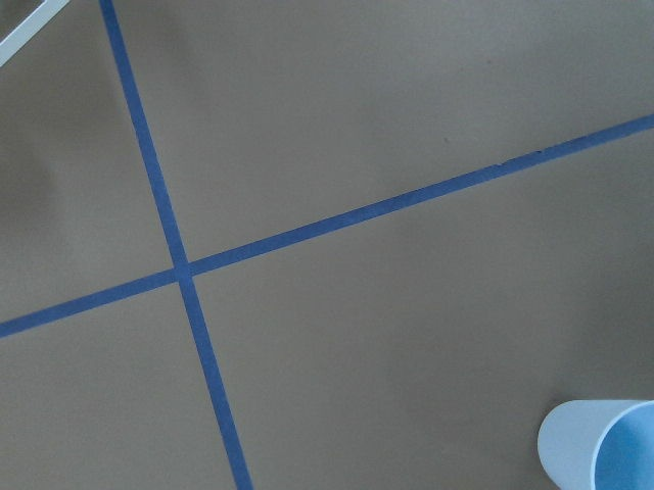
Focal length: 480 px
Query: Tell me how far into the scene the surface at x=302, y=349 sits, measured from the camera.
Result: 31.8cm
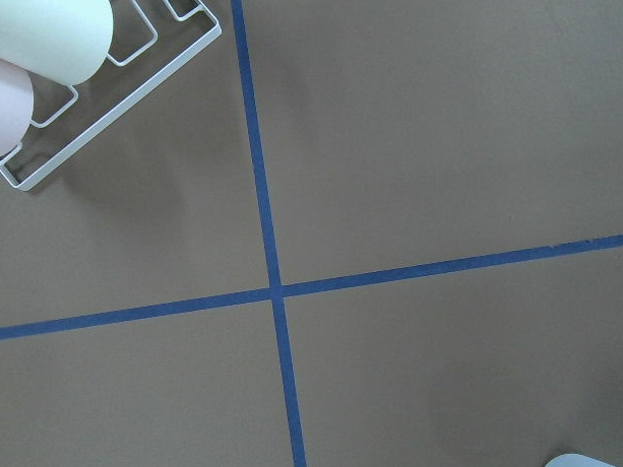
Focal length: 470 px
Query: Tell me how far into the scene the surface at x=292, y=184 sits, measured from the camera.
Result: 40.9cm
